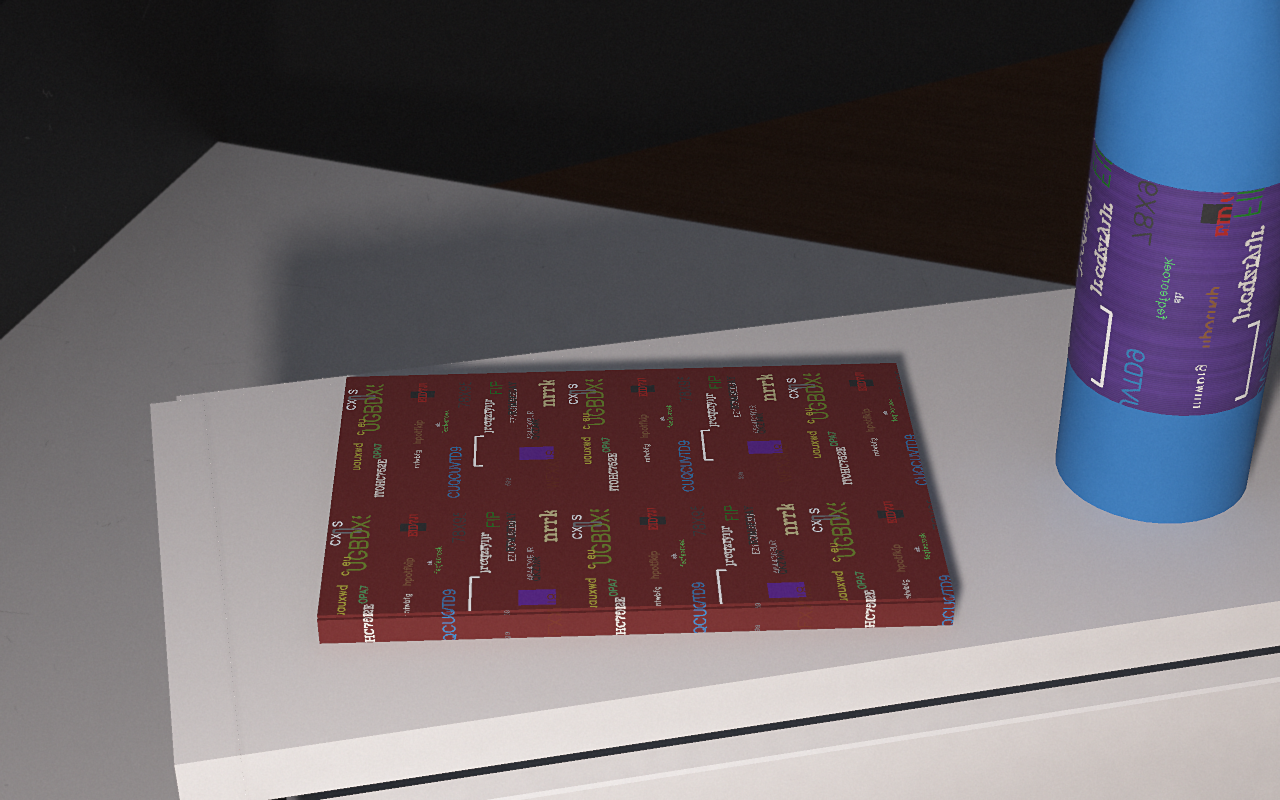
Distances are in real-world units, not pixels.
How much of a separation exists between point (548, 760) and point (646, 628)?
0.548 feet

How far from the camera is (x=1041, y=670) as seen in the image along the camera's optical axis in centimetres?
65.1

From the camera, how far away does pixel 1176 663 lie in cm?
83.7

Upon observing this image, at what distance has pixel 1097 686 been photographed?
655mm

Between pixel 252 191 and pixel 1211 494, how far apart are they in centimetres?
91.2

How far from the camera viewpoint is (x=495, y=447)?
706 millimetres

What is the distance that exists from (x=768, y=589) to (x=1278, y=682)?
153mm

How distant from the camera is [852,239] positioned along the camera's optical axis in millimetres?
2726

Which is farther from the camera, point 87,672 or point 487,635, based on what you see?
point 87,672

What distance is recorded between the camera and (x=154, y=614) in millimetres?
1110

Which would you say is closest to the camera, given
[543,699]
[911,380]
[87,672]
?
[543,699]

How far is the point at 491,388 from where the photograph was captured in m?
0.734

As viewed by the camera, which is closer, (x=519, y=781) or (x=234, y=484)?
(x=519, y=781)

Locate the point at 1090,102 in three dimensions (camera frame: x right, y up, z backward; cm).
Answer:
(60.9, 40.2, -303.3)

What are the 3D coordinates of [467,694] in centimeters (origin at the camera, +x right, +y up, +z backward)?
(-4.8, -8.2, -62.3)

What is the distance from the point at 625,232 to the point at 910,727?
81.5cm

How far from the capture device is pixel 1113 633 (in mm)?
649
